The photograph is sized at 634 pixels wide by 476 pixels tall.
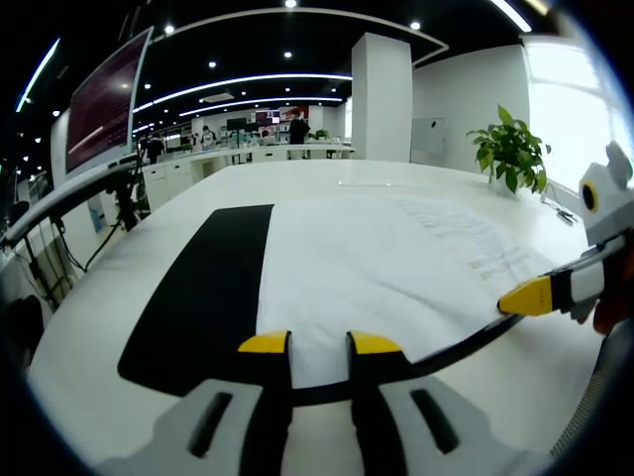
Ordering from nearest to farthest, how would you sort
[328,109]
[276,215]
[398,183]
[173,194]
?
[276,215], [398,183], [173,194], [328,109]

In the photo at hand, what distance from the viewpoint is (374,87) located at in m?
2.195

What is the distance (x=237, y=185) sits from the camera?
0.516m

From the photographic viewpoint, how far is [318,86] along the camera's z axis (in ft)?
17.497

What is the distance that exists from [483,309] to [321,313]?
0.128 m

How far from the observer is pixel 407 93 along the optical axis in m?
2.269

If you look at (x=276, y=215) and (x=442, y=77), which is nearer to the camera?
(x=276, y=215)

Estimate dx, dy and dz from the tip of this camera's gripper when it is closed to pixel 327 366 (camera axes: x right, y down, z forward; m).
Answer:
(0.001, 0.014, -0.014)

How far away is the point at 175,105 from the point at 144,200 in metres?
4.345

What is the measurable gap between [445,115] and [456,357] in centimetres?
360.2

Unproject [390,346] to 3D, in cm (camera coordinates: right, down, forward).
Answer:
(3.4, 5.2, 8.7)

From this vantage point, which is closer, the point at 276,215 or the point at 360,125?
the point at 276,215

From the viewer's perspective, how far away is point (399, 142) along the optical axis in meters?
2.630

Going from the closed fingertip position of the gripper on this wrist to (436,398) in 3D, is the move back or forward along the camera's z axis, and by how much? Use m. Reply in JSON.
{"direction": "back", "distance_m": 0.070}

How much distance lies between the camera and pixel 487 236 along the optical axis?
22.4 centimetres

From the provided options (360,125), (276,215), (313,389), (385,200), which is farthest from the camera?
(360,125)

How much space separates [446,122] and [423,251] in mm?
3434

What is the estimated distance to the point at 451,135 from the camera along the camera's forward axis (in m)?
2.408

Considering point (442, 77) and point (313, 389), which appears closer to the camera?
point (313, 389)

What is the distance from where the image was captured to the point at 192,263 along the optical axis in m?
0.194

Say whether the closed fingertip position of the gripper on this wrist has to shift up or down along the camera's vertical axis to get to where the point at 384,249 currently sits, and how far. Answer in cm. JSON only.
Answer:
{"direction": "up", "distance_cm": 4.7}

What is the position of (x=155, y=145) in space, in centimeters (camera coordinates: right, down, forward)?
(-356.9, -200.8, 313.6)

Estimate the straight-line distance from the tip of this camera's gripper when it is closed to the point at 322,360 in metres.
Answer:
0.016

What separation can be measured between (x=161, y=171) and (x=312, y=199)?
2.520 metres

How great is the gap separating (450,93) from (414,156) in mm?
1409

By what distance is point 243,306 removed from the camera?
0.145 m

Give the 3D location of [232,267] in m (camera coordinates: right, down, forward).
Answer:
(-0.085, 0.029, 0.191)
